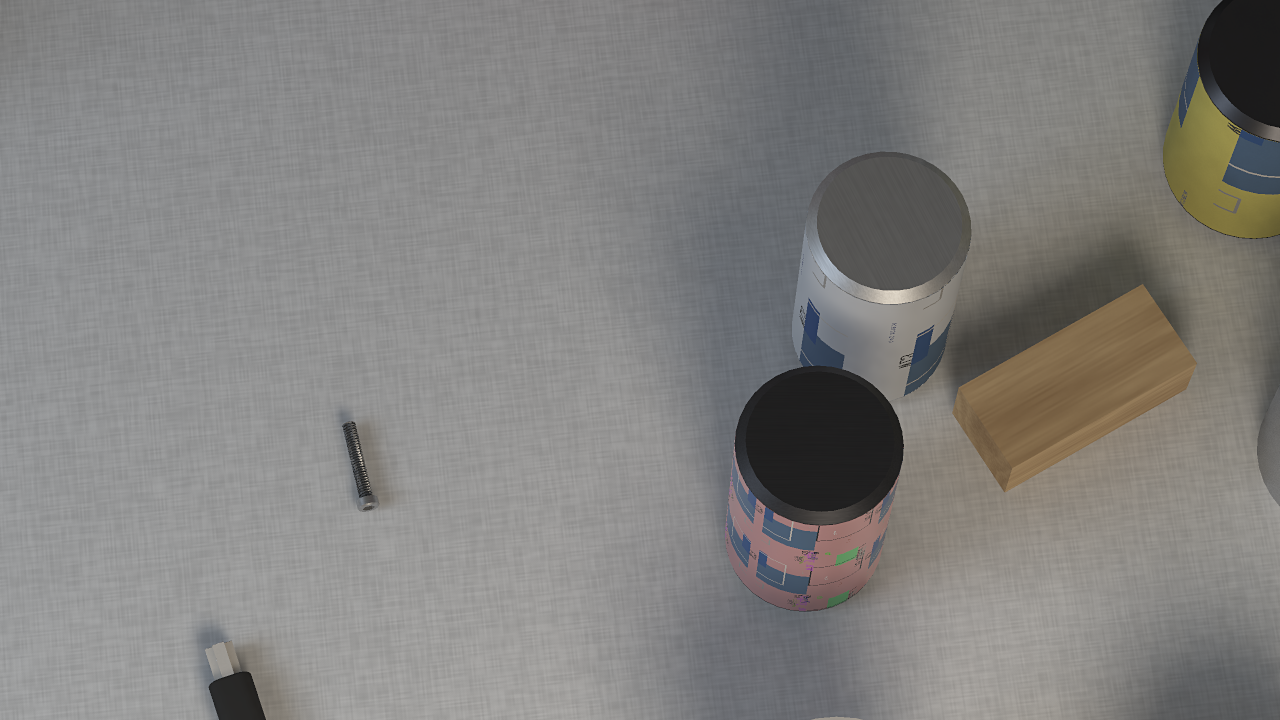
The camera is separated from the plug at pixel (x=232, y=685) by 1.58 meters.
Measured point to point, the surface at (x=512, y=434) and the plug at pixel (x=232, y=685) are 0.16 meters apart.
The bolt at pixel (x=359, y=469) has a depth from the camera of 1.62 meters.
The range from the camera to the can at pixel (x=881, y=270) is 1.53 meters.
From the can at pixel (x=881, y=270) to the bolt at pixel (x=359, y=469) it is 0.24 meters.
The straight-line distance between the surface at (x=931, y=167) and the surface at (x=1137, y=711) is 0.24 meters.
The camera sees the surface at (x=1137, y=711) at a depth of 1.60 meters.
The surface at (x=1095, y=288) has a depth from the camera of 1.66 meters.
